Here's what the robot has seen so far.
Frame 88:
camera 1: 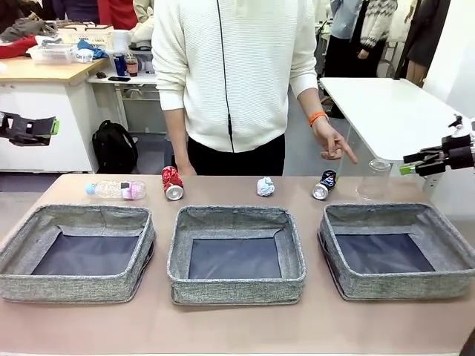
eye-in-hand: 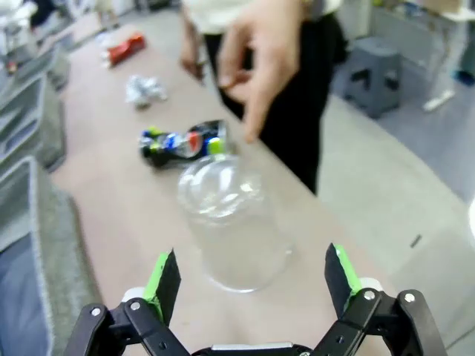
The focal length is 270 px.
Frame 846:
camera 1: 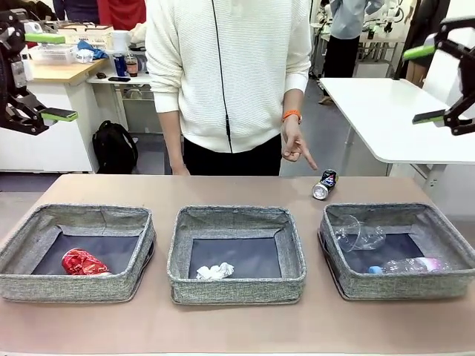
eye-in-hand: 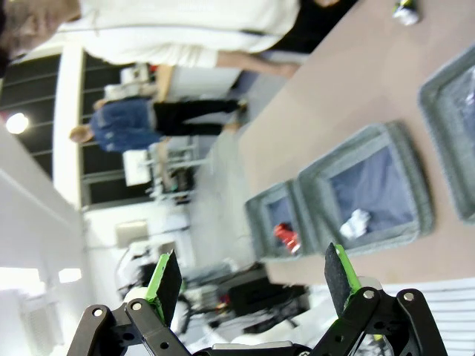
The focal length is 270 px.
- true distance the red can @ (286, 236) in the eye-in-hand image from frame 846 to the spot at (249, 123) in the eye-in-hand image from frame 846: 238.6 centimeters
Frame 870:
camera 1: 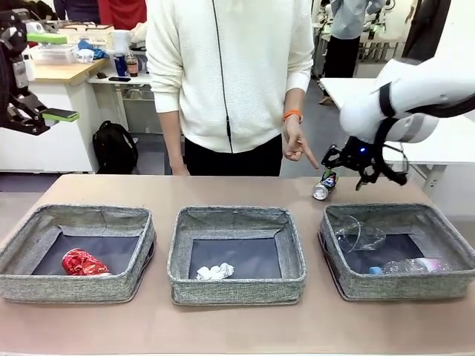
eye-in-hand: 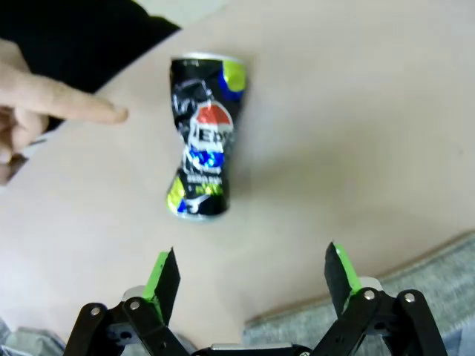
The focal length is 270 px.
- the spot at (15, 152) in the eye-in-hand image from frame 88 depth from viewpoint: 33.5 centimeters
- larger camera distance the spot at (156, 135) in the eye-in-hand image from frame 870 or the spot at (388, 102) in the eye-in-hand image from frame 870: The spot at (156, 135) in the eye-in-hand image from frame 870
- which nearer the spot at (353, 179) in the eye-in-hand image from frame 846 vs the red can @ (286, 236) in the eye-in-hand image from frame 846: The spot at (353, 179) in the eye-in-hand image from frame 846
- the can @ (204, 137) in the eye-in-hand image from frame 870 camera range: 17.1 centimeters
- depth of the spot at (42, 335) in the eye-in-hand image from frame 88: 22.1 centimeters
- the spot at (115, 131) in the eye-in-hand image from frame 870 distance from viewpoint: 23.5 centimeters
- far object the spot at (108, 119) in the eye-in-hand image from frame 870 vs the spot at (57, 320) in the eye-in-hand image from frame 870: The spot at (57, 320) in the eye-in-hand image from frame 870
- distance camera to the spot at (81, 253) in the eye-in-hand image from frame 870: 30.0 centimeters
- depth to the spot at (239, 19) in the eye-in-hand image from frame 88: 24.1 centimeters
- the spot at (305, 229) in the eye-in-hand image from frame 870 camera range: 22.1 centimeters
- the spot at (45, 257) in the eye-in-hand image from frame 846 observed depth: 284.8 centimeters
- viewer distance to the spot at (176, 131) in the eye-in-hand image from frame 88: 39.5 centimeters
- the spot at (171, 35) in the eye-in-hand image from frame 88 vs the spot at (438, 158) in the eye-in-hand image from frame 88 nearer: The spot at (438, 158) in the eye-in-hand image from frame 88
